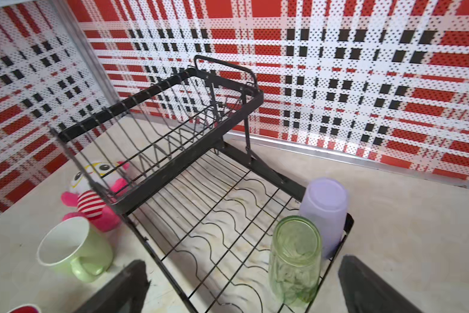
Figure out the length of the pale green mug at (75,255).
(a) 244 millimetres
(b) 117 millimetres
b
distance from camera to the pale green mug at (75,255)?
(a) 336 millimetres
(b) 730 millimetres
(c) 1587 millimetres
a
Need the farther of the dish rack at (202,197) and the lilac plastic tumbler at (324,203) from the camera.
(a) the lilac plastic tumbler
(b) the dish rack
b
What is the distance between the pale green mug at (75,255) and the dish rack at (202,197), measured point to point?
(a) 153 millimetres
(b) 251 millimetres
b
